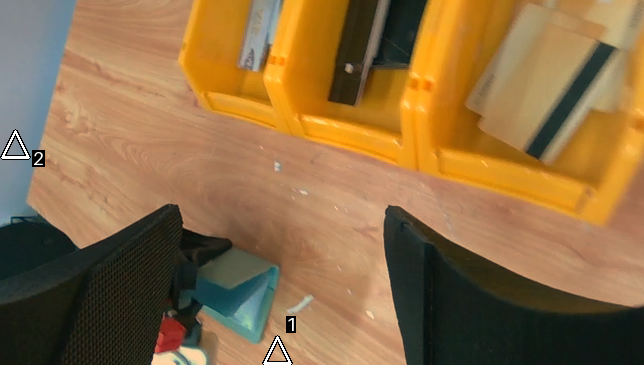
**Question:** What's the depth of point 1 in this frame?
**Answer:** ~41.4 centimetres

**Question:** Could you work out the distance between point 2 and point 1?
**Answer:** ~57.3 centimetres

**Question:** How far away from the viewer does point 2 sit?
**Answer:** ~66.3 centimetres

